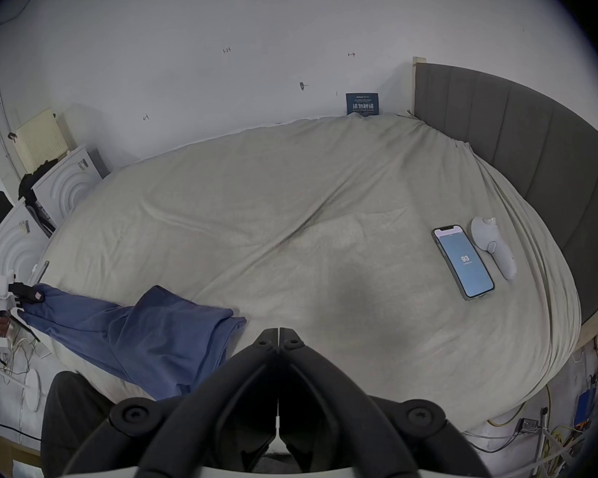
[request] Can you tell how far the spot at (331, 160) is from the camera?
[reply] 55.0 cm
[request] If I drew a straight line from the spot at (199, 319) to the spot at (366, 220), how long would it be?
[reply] 32.8 cm
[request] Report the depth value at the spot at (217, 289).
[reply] 31.7 cm
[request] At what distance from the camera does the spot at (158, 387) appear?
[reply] 17.7 cm
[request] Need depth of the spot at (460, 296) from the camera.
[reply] 25.0 cm
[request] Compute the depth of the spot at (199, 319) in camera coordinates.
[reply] 25.1 cm
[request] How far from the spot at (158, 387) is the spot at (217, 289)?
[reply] 18.2 cm
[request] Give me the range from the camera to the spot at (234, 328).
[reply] 24.8 cm
